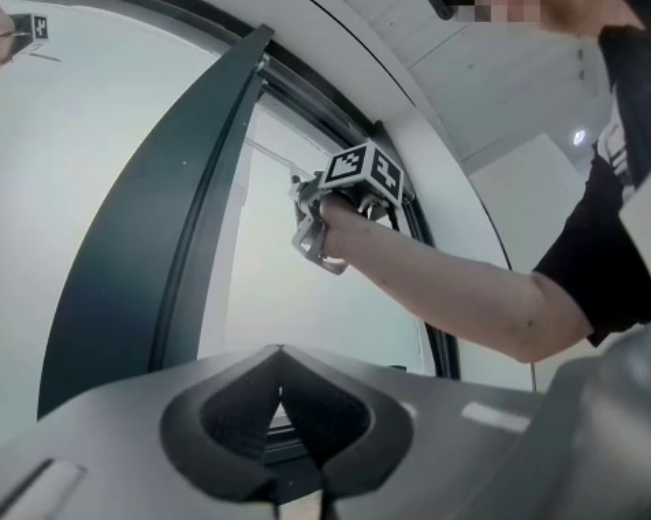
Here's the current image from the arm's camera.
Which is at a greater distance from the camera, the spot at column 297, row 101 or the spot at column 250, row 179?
spot at column 297, row 101
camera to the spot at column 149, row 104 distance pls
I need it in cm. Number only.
22.2
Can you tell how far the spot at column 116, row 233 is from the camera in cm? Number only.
10.1
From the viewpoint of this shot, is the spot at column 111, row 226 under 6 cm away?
No
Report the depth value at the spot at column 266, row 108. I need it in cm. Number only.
50.5
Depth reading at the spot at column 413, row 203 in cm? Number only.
93.9
